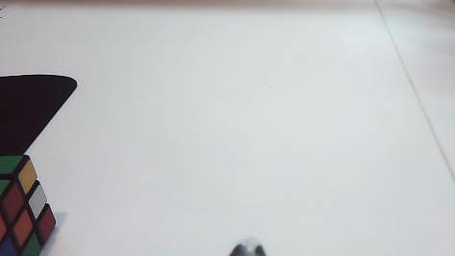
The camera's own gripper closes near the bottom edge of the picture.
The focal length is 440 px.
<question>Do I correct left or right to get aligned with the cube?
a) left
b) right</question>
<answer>a</answer>
